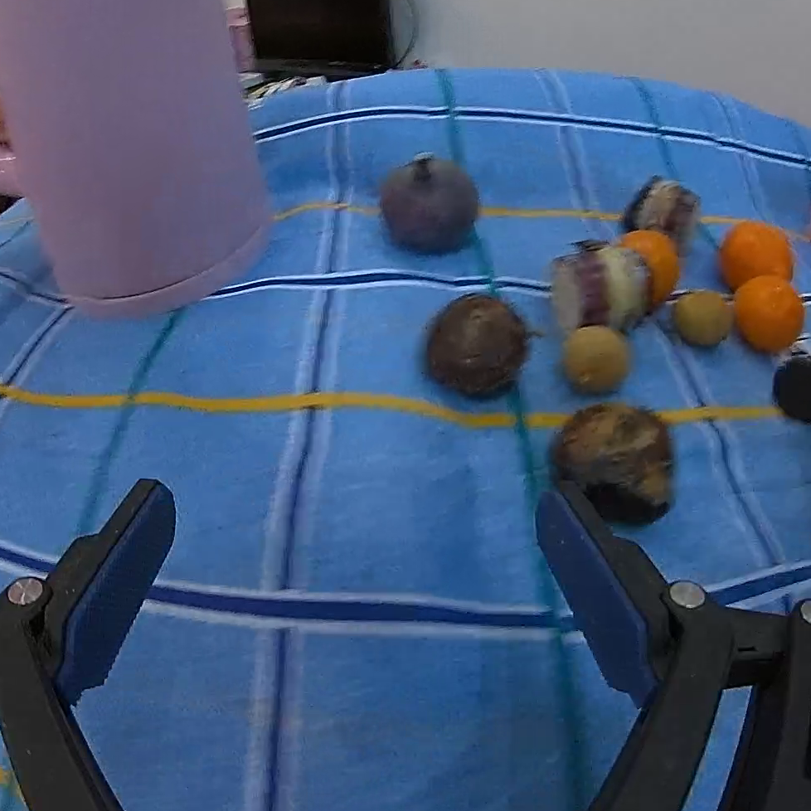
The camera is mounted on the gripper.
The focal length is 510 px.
Suppose the image is rotated so its left edge becomes the top edge. Would the purple fig-like fruit at 428,200 be above or below the small yellow-brown fruit at 594,349?
Answer:
above
Which side of centre, left or right, is the only one the small yellow-brown fruit at 594,349 is present in?
Answer:
right
